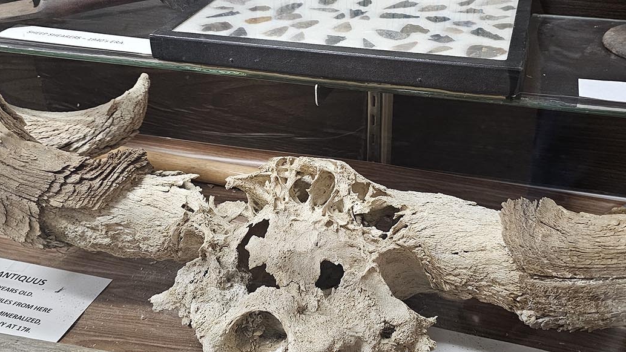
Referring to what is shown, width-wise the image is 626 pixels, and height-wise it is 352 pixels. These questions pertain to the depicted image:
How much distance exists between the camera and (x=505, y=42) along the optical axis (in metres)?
0.97

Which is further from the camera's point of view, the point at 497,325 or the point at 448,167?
the point at 448,167

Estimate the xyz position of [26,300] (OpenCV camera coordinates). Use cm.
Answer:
(-46, 20, 116)

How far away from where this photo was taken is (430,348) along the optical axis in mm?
927

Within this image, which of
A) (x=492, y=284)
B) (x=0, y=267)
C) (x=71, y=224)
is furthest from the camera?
(x=0, y=267)

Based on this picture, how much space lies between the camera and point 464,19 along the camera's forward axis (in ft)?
3.43

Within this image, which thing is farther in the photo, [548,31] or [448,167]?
[448,167]

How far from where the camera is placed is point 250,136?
153cm

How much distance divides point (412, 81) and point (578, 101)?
21 centimetres

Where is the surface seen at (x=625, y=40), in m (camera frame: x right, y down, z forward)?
(0.45, -0.20, 1.00)

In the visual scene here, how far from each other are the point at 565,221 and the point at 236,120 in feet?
2.83

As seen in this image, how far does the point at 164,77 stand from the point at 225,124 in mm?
162

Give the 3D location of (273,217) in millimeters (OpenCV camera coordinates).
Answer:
(-52, 55, 940)

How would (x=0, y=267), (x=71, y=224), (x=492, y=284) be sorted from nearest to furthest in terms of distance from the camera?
(x=492, y=284)
(x=71, y=224)
(x=0, y=267)

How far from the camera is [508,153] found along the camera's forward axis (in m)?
1.29

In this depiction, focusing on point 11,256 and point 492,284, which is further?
point 11,256

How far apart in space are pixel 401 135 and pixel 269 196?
0.48 meters

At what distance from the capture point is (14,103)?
1266 mm

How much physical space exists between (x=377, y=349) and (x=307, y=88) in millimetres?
609

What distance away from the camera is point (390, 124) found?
1.36 meters

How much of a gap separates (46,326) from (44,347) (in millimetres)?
83

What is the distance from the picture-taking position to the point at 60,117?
1.18 meters

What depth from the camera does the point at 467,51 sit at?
3.11ft
